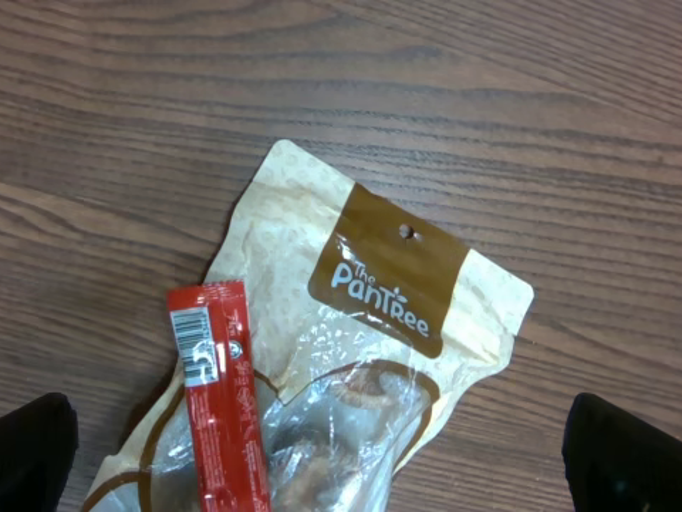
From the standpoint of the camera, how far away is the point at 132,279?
21.0 cm

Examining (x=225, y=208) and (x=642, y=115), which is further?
(x=642, y=115)

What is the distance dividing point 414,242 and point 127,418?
0.162m

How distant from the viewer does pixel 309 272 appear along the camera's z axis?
0.662 ft

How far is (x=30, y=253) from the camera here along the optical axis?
20.1 cm

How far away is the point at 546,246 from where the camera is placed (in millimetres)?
253

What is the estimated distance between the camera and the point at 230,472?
7.40 inches

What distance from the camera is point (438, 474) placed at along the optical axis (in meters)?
0.244

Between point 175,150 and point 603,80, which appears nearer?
point 175,150

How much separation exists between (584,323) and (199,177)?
0.712ft

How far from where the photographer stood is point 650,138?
0.263 meters

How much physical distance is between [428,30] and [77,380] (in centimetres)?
24.1

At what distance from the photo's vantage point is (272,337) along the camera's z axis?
0.661 feet

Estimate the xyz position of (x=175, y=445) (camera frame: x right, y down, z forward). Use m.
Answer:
(-0.071, 0.081, 0.193)

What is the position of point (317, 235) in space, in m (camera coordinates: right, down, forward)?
(-0.011, -0.009, 0.207)

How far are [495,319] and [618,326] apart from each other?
80 millimetres

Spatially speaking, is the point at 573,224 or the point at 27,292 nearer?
the point at 27,292

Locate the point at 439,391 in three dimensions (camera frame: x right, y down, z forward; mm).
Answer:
(46, 64, 220)

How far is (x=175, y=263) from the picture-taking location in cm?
21.4

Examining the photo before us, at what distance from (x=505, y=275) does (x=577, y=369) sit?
0.069 m

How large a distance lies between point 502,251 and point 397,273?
0.066m
